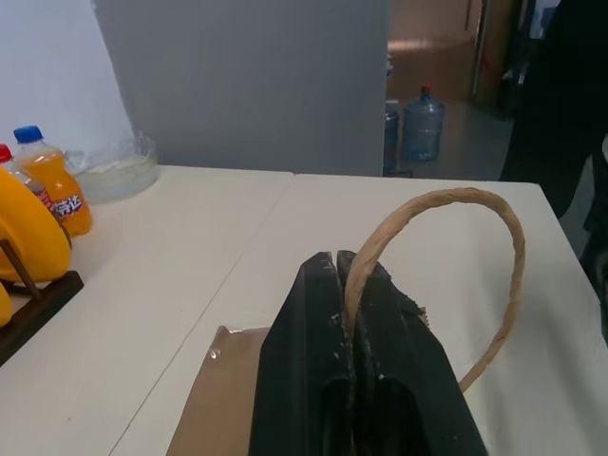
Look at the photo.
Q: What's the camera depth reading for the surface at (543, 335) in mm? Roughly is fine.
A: 334 millimeters
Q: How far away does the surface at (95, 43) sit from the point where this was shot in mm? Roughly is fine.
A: 721 millimeters
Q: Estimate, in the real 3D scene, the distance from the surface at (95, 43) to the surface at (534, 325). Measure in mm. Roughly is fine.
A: 849 millimeters
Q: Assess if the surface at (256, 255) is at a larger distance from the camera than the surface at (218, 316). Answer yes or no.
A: yes
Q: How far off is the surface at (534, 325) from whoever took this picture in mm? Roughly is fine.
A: 345 millimeters
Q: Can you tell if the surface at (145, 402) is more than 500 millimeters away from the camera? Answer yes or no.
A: no
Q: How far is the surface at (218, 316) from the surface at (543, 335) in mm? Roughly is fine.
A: 306 millimeters
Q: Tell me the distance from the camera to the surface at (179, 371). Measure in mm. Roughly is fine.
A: 330 millimeters
